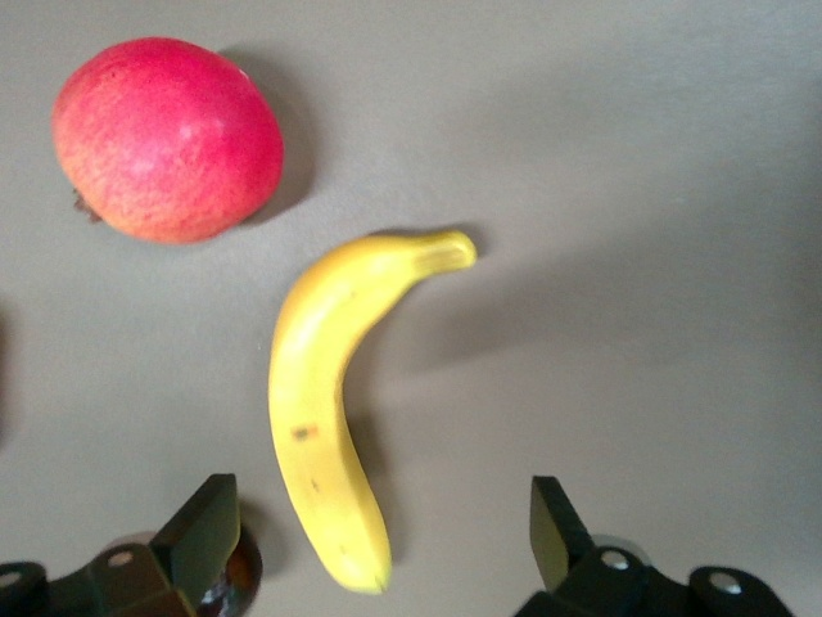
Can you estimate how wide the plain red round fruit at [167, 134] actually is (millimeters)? 73
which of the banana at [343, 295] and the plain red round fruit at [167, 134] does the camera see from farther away banana
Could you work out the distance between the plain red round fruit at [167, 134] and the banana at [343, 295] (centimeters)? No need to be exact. 9
